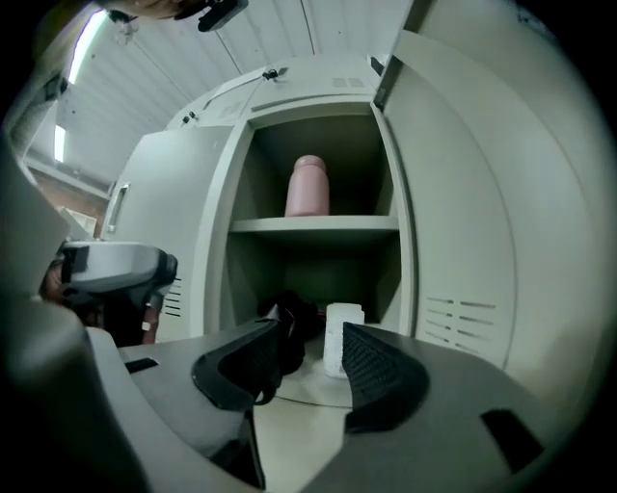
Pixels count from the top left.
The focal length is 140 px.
the pink bottle @ (309,191) width (real): 68 millimeters
